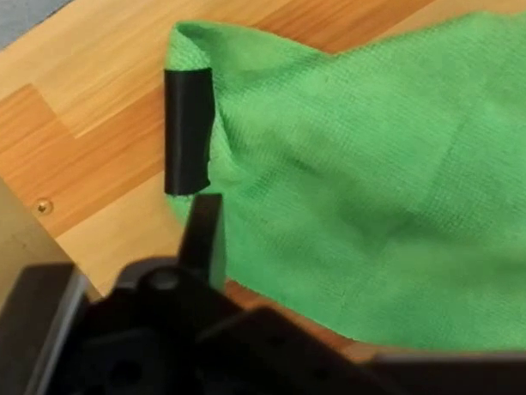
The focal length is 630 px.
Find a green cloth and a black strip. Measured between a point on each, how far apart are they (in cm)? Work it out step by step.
Green cloth: at (407, 147), depth ≈ 21.9 cm
Black strip: at (190, 87), depth ≈ 23.6 cm
Offset in the image plane ≈ 8.2 cm
Depth offset = 23.6 - 21.9 = 1.7 cm
Total distance = √(offset in the image plane² + depth offset²) = √(8.2² + 1.7²) = 8.4 cm
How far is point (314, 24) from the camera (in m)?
0.247
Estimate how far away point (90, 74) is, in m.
0.257
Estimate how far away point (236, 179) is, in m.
0.247
